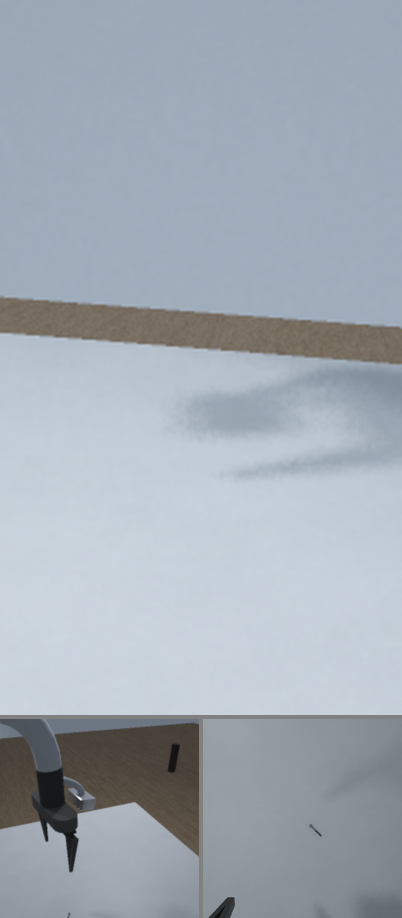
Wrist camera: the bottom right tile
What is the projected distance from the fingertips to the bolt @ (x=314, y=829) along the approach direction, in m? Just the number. 0.167
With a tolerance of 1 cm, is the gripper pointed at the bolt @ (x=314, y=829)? No
